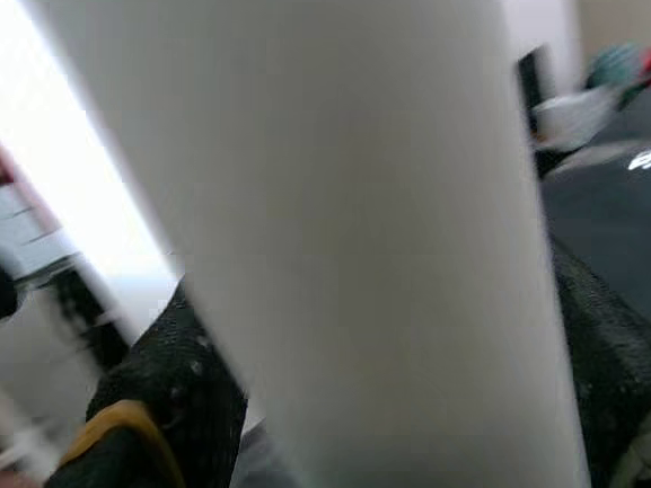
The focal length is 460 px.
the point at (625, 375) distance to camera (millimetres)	56
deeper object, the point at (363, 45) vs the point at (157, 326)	point at (157, 326)
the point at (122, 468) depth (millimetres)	58
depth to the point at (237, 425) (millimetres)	72
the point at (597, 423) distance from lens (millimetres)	60
